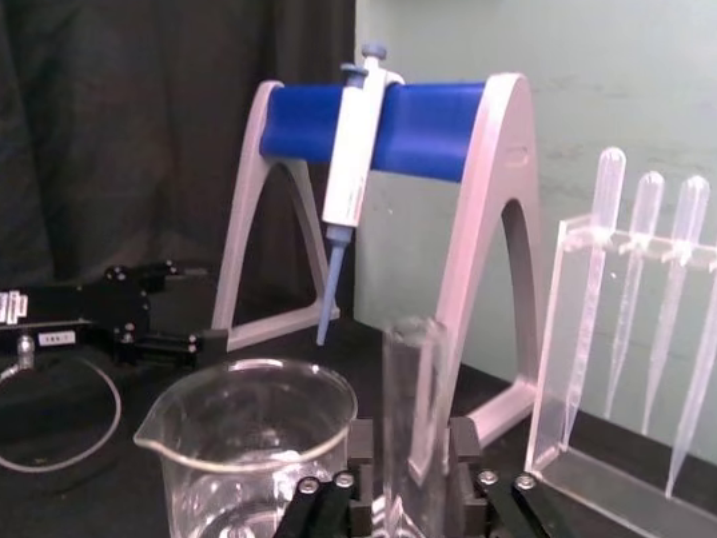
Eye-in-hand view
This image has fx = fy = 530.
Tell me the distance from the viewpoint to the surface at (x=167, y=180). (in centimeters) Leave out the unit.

83.6

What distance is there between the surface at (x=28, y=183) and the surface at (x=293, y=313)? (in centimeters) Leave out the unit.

39.9

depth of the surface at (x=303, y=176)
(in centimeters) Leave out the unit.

57.6

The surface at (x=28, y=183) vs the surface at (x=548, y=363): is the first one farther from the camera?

yep

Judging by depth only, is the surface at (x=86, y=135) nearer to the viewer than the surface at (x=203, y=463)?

nope

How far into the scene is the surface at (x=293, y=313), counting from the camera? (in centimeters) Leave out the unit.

64.5

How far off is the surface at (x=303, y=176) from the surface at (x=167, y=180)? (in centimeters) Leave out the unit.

35.7

